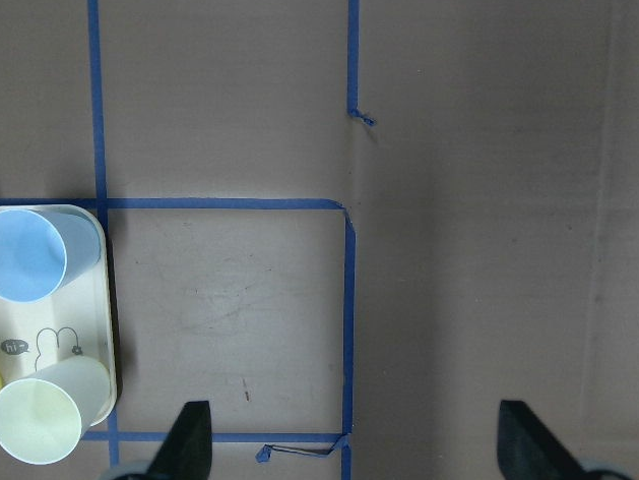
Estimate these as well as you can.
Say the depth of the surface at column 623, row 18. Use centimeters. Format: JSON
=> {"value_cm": 43}
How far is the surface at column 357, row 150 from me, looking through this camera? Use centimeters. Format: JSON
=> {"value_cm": 45}
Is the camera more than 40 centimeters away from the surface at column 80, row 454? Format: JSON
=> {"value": true}
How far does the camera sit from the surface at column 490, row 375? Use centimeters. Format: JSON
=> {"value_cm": 47}
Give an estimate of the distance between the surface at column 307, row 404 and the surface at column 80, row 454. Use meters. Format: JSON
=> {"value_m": 0.24}
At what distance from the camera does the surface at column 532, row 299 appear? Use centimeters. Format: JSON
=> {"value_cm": 46}
